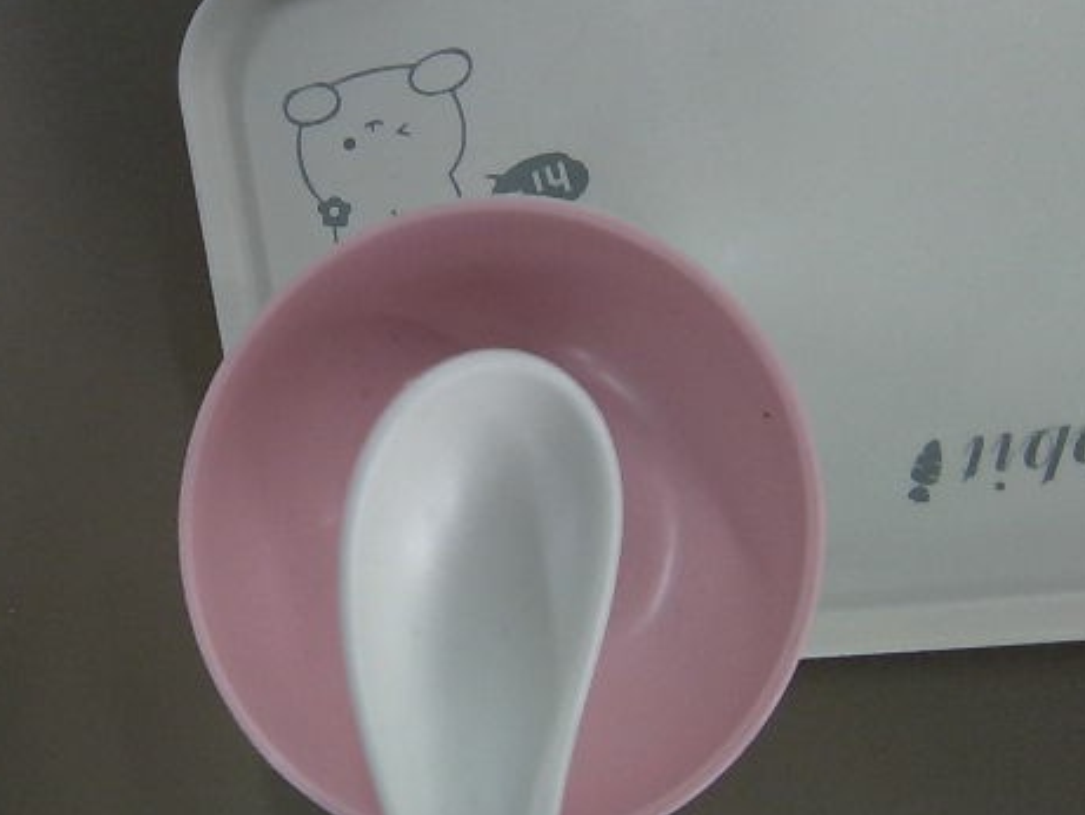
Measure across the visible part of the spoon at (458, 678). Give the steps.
Physical size ≈ 4.2 cm
Edge pixels: (349, 678), (589, 678)
Size in pixels = 589 - 349 = 240 px
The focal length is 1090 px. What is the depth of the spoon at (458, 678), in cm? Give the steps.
Distance = focal length · physical size / size in pixels = 1090 · 4.2 / 240 = 19.1 cm
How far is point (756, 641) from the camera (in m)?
0.230
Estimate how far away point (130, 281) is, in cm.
36.1
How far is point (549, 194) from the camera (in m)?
0.315
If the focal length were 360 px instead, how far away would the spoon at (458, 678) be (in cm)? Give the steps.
Distance = focal length · physical size / size in pixels = 360 · 4.2 / 240 = 6.3 cm
